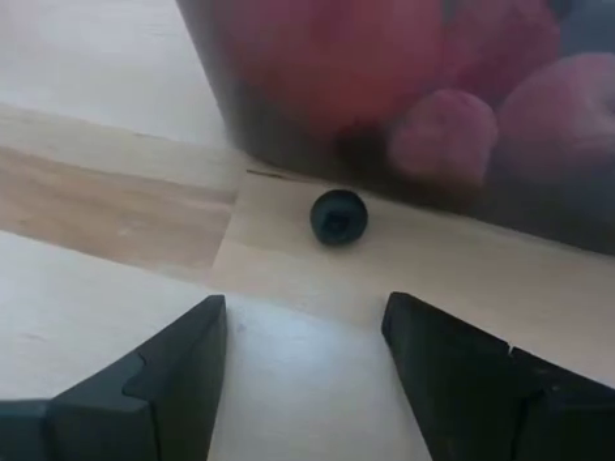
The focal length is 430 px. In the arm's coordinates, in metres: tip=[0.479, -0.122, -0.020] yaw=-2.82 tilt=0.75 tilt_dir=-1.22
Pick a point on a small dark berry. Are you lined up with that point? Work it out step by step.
Small dark berry: at (337, 214)
Where the gripper would land if it went straight down: (309, 308)
Error right in the picture ≈ 0.008 m
Error up in the picture ≈ 0.023 m
Picture right, in the arm's axes = (cos(yaw), sin(yaw)) = (cos(-2.82), sin(-2.82)) = (-0.949, -0.316)
Picture up, in the arm's axes = (-sin(yaw), cos(yaw)) = (0.316, -0.949)
Move = error right * picture right + error up * picture up = 0.008 * (-0.949, -0.316) + 0.023 * (0.316, -0.949) = (0.000, -0.024) m
New position = tip + move = (0.479, -0.122) + (0.000, -0.024) = (0.479, -0.146) m
Distance to move = sqrt(0.000^2 + (-0.024)^2) = 0.024 m
Lined up (within 0.02 m)? 0.024 >= 0.02, so no
